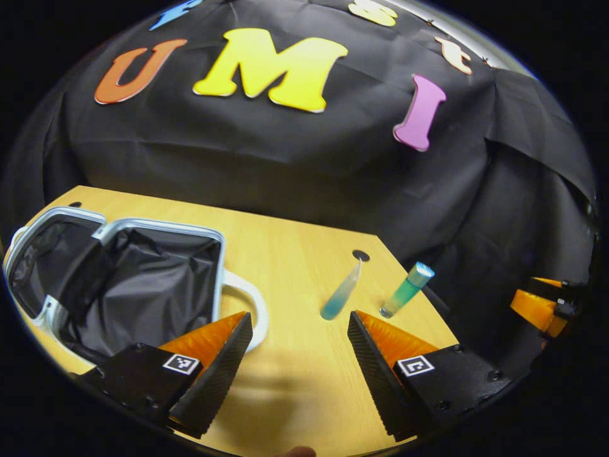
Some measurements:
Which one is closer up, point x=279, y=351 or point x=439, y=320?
point x=279, y=351
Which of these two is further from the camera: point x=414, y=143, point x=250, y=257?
point x=414, y=143
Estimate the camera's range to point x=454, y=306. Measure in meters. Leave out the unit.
0.58
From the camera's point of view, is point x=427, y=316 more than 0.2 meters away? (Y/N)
Y
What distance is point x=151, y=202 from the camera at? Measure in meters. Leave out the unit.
0.44
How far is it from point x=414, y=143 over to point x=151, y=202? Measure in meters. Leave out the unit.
0.78
